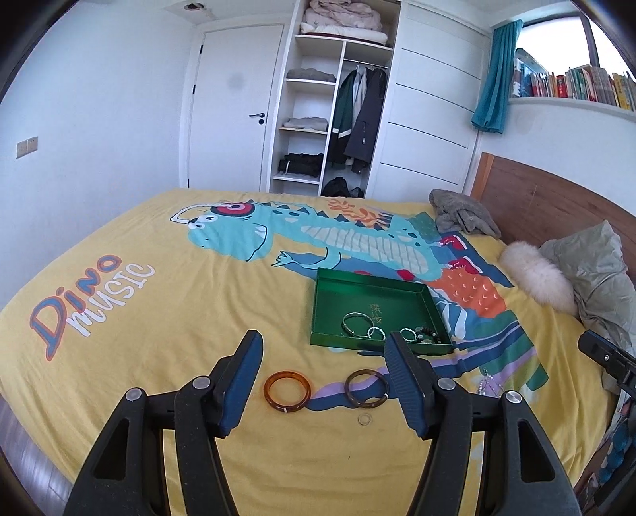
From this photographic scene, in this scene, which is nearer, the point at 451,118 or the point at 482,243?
the point at 482,243

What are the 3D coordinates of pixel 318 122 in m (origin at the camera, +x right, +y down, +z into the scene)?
(-0.041, -1.114, 1.600)

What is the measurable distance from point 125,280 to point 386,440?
2.228 feet

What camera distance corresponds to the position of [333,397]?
36.4 cm

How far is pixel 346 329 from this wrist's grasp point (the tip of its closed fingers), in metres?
0.373

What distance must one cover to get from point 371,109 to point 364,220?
94.7 centimetres

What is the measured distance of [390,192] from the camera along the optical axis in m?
1.649

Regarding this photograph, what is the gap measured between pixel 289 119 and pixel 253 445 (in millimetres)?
2069

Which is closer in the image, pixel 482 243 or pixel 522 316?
pixel 522 316

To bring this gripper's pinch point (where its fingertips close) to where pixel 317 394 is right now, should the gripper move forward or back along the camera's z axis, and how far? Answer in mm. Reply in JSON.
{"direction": "forward", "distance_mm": 235}

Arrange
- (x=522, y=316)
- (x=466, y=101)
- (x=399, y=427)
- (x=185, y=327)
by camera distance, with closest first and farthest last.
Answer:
(x=399, y=427) → (x=185, y=327) → (x=522, y=316) → (x=466, y=101)

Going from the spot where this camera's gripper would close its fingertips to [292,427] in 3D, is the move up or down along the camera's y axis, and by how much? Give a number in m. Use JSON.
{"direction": "down", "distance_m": 0.200}

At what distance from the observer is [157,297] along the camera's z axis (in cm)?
46.7

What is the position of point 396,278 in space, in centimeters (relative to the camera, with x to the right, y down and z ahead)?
(20.8, 2.3, 67.4)

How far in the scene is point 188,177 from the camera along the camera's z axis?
2.185 meters

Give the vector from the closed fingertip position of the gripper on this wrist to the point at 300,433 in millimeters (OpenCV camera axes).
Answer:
(-34, 205, 172)

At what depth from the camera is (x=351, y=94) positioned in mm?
1403

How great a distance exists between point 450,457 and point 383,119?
174.1cm

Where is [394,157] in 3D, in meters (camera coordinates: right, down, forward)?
(0.492, -0.780, 1.515)

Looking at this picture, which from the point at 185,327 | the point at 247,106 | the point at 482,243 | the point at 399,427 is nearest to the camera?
the point at 399,427

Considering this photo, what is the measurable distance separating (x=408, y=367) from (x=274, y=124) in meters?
1.737

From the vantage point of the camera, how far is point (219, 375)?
8.0 centimetres

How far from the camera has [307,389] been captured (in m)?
0.365

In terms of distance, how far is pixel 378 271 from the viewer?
69.2cm

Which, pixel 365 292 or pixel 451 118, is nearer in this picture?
pixel 365 292

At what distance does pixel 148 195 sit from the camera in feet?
5.705

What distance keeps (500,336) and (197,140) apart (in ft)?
8.888
